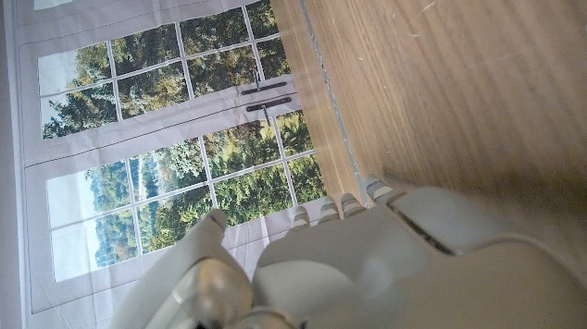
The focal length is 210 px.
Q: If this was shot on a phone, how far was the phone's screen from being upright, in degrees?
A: Roughly 4°
